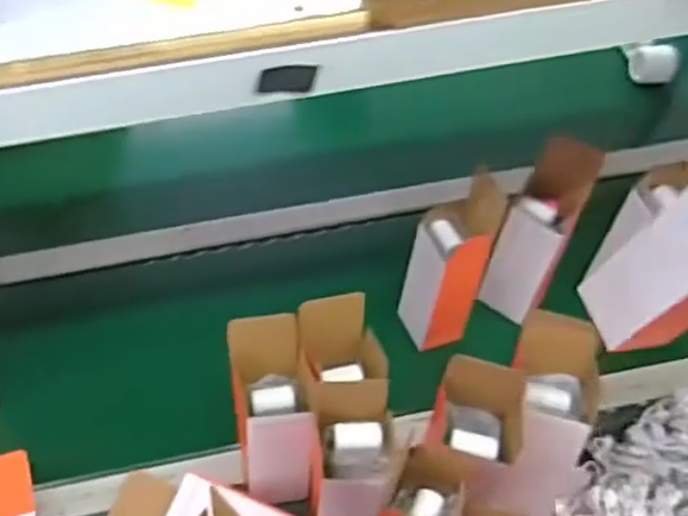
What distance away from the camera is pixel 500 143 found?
148.4 cm

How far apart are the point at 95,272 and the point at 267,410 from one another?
40.1 centimetres

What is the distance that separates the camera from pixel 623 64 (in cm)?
138.9

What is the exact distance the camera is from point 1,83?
0.402 m

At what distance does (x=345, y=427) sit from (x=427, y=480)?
3.57 inches

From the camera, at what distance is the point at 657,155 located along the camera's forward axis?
89.3 cm

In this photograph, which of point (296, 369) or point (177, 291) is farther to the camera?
point (177, 291)

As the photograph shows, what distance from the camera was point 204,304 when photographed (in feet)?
3.400

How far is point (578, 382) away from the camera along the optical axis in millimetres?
733

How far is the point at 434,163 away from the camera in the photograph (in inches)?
59.68

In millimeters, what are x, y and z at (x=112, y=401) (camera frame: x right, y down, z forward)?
(-325, 202, 1015)

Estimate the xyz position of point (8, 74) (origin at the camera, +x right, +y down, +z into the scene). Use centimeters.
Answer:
(-19.2, -10.5, 40.0)

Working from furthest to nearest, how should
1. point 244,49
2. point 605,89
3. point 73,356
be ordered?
1. point 605,89
2. point 73,356
3. point 244,49

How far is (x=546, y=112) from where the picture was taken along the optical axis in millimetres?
1466

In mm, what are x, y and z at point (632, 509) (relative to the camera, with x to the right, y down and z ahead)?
(276, 246, 799)

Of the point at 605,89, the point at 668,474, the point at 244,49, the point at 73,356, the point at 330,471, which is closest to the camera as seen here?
the point at 244,49

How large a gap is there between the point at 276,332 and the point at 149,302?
1.268 feet

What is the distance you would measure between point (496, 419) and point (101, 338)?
0.539 meters

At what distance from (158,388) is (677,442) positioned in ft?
2.084

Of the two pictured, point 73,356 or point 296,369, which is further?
point 73,356

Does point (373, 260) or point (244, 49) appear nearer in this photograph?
point (244, 49)

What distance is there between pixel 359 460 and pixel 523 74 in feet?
3.192

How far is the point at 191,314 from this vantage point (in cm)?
103.7
